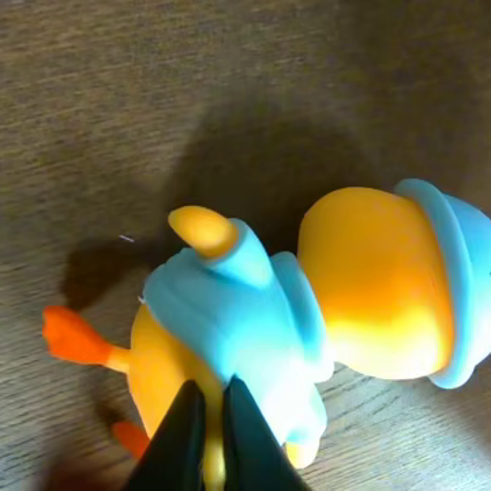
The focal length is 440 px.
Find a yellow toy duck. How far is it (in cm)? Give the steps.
Location: (388, 304)
Edges: (132, 394), (481, 213)
Apparent size = √((481 − 132)² + (394 − 213)²) = 393 px
Physical size ≈ 9.8 cm
Depth = focal length × physical size / apparent size = 440 × 9.8 / 393 = 11.0 cm
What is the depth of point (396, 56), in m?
0.14
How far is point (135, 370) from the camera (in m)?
0.11
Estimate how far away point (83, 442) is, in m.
0.14
